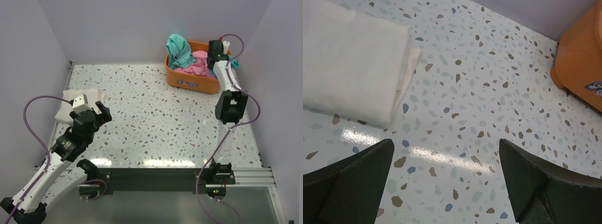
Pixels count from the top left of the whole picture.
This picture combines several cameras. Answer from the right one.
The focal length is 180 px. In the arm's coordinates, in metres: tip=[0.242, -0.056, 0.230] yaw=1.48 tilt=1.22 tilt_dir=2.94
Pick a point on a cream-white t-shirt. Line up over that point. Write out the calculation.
Cream-white t-shirt: pixel (345, 60)
Going straight down, the gripper lands at: (413, 165)
Error right in the picture ≈ -0.142 m
Error up in the picture ≈ 0.175 m
Picture right, in the arm's axes = (cos(yaw), sin(yaw)) = (cos(1.48), sin(1.48)) = (0.091, 0.996)
Picture up, in the arm's axes = (-sin(yaw), cos(yaw)) = (-0.996, 0.091)
Move = error right × picture right + error up × picture up = -0.142 × (0.091, 0.996) + 0.175 × (-0.996, 0.091) = (-0.187, -0.126) m
Target = tip + move = (0.242, -0.056) + (-0.187, -0.126) = (0.055, -0.182) m
Distance to move = √((-0.187)² + (-0.126)²) = 0.225 m
Lined up before moving (within 0.02 m)? 0.225 ≥ 0.02, so no
